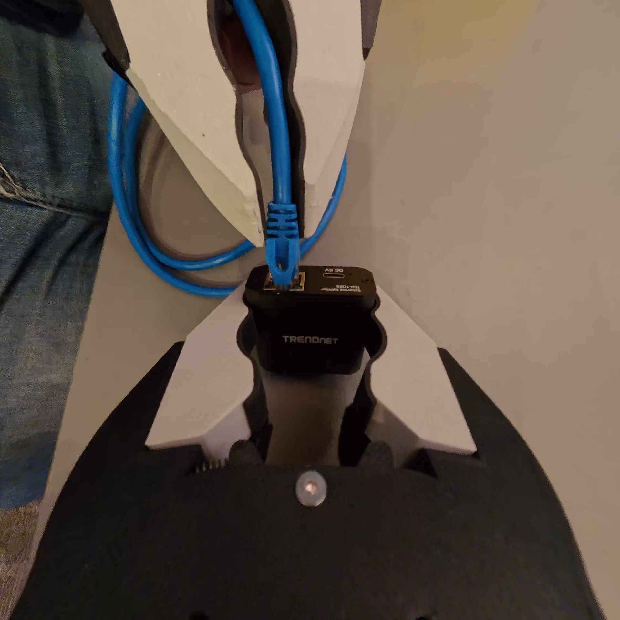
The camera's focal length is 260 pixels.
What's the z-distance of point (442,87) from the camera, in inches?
7.8 inches.

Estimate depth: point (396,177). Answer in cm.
18.0 centimetres.

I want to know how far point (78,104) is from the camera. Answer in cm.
21.5 centimetres.

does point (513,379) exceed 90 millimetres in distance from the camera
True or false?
True.

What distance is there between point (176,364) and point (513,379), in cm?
17.4 centimetres.

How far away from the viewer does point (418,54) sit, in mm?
204 millimetres.

